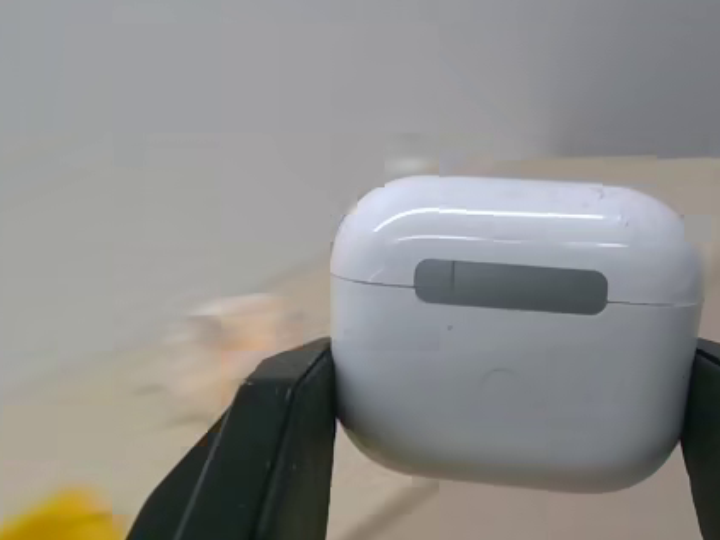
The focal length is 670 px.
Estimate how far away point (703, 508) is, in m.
0.09
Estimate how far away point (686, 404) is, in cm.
9.2
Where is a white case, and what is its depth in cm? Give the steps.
Pixel: (516, 315)
Opposite edges: (332, 323), (694, 344)
Size in pixels = √((694 - 332)² + (344 - 323)²) = 363 px
Actual size ≈ 4.8 cm
Depth = focal length × actual size / size in pixels = 670 × 4.8 / 363 = 8.9 cm
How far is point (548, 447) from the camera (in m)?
0.09
